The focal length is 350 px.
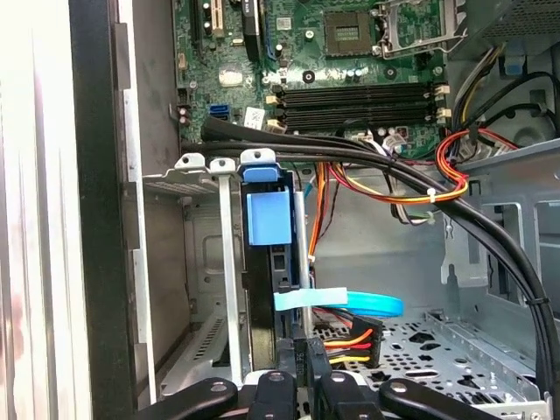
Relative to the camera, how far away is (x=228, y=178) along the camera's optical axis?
0.177 meters

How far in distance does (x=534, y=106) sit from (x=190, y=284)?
363mm

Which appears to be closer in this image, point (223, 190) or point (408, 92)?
point (223, 190)

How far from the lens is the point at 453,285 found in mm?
322

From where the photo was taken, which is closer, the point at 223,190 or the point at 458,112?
the point at 223,190

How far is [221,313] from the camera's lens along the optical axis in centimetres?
32.0

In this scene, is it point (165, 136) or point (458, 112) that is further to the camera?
point (458, 112)

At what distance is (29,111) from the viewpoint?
0.330 metres

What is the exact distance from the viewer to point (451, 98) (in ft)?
1.051

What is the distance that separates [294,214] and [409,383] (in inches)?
3.86

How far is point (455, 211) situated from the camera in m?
0.234

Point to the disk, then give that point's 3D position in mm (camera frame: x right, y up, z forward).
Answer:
(267, 220), at (-6, -3, 173)

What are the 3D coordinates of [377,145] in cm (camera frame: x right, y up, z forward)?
(7.8, 5.5, 27.8)

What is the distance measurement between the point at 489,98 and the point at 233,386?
340 mm

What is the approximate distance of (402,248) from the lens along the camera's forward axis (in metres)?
0.332

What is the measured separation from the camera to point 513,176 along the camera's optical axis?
0.767ft

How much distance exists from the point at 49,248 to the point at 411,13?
40.5 cm

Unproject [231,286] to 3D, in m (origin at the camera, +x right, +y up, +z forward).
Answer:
(-0.025, -0.037, 0.176)
